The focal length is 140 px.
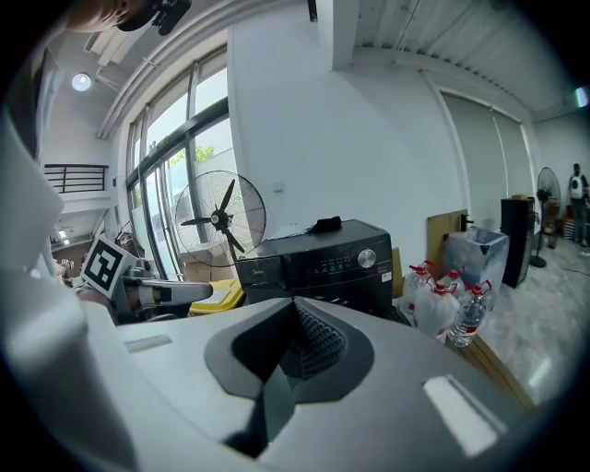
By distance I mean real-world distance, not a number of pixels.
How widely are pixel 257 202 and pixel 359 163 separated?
36.37 inches

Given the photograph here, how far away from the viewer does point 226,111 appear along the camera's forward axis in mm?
1434

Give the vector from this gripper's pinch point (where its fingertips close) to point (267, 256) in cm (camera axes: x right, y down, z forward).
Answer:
(-9.5, 3.9, 39.6)

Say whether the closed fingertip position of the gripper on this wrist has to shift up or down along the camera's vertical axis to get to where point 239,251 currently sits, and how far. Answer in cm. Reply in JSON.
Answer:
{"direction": "down", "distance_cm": 11.7}

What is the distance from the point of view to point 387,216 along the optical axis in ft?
3.652

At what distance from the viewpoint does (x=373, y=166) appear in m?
1.061

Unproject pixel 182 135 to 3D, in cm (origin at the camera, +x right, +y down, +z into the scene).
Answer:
(-176.1, -149.8, 157.1)

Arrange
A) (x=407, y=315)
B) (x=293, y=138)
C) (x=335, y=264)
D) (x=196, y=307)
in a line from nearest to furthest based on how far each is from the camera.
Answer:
(x=335, y=264) → (x=196, y=307) → (x=407, y=315) → (x=293, y=138)

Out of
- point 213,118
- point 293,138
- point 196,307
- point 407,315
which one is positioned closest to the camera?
point 196,307

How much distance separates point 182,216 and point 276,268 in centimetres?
104.5

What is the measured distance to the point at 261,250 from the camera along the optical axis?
616 millimetres

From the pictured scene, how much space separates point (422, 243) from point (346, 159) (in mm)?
1093

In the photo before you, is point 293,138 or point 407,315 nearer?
point 407,315

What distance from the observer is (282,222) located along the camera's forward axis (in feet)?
4.212

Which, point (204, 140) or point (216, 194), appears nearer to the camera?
point (216, 194)

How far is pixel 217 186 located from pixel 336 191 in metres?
1.006

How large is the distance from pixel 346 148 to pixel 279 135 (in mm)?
615

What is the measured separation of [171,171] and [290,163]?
2.184 m

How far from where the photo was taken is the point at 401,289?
1.089 m

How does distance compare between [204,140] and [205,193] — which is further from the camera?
[204,140]

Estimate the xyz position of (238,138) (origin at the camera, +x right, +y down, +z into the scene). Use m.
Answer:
(-0.577, -0.937, 1.201)

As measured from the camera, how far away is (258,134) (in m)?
1.166

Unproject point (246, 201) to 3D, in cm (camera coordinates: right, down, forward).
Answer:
(-41.0, -25.3, 112.2)

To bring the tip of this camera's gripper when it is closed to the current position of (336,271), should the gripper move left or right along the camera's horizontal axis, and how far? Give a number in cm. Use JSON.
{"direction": "right", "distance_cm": 15.0}

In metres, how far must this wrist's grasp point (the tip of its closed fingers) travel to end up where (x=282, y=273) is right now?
0.395

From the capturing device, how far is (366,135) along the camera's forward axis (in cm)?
101.9

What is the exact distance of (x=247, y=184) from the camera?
1.048 m
